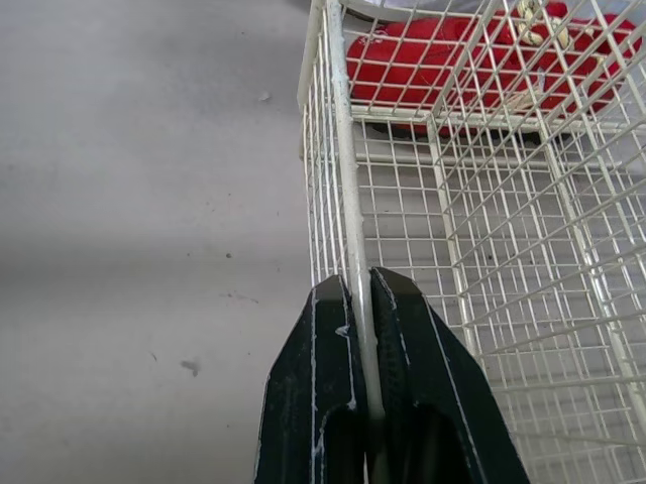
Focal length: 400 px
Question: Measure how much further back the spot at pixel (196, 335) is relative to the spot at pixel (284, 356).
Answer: 0.103 metres.

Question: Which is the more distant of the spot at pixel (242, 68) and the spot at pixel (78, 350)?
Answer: The spot at pixel (242, 68).

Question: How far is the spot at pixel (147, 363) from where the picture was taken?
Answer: 0.162 metres.

